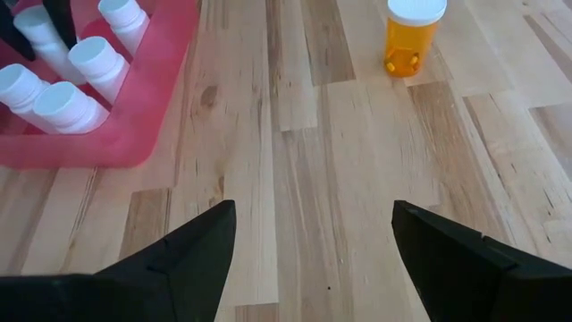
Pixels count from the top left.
I'm trying to figure out how much farther back the surface at (13, 193) is than the surface at (507, 237). Any idea, in mm?
86

Can you tell how far the surface at (10, 226) is from the camera, in mm?
268

The surface at (46, 52) is how far from the camera, in mm?
280

